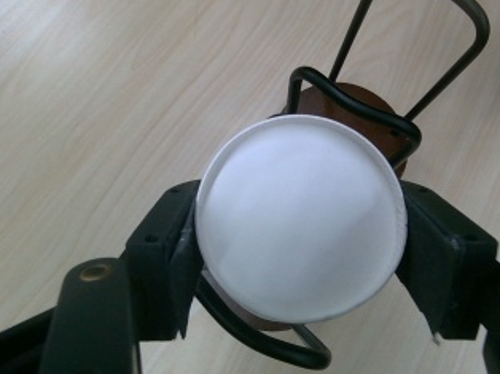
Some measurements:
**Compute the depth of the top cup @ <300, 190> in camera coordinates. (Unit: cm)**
The top cup @ <300, 190> sits about 8.4 cm away.

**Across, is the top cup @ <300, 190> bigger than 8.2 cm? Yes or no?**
no

